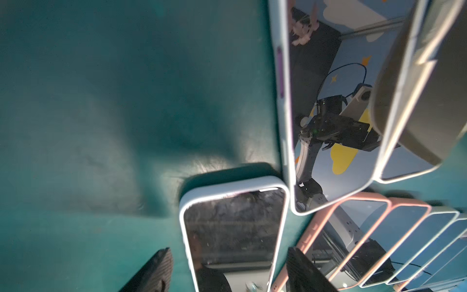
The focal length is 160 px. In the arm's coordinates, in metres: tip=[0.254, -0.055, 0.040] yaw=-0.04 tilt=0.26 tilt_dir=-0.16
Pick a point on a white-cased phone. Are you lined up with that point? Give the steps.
White-cased phone: at (232, 228)
Spot straight below the gripper: (223, 222)
Offset right in the image ≈ 0.007 m
Offset up in the image ≈ -0.007 m
Image right, in the arm's axes = (cos(yaw), sin(yaw)) = (cos(-0.04), sin(-0.04)) = (0.999, -0.040)
Image up, in the arm's axes = (-sin(yaw), cos(yaw)) = (0.040, 0.999)
Move = offset right · image right + offset up · image up = 0.007 · (0.999, -0.040) + (-0.007) · (0.040, 0.999) = (0.007, -0.007) m
Goal = tip + move = (0.254, -0.055) + (0.007, -0.007) = (0.261, -0.062) m
Distance to move = √(0.007² + (-0.007)²) = 0.010 m
Lined up (within 0.02 m)? 0.010 < 0.02, so yes
